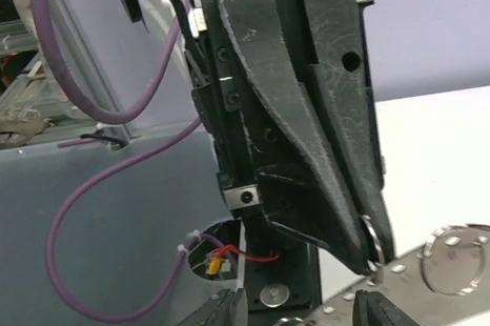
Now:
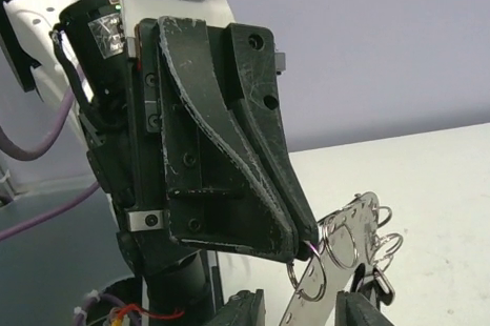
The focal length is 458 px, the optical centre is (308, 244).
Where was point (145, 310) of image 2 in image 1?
[242, 252]
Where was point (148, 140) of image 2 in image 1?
moved
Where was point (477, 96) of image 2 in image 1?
out of view
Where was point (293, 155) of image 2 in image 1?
[399, 101]
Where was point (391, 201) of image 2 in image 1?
out of view
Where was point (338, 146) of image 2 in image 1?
[448, 92]
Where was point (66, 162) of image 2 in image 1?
[176, 107]
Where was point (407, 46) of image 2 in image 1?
out of view
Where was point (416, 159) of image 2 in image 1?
out of view
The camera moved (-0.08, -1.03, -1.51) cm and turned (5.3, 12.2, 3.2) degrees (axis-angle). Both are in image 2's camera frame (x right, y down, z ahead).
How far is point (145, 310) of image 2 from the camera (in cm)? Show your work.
In image 1: (242, 252)
Lens distortion: small
With the camera's turn undone = (242, 252) rotated by (-5.3, -12.2, -3.2) degrees = (139, 303)
Shift in y = 303 − 310 = -7 px, too small to triangulate
Estimated depth ≈ 49.0 cm
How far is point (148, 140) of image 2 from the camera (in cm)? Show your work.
In image 1: it moved, so can't triangulate
Estimated depth ≈ 21.3 cm
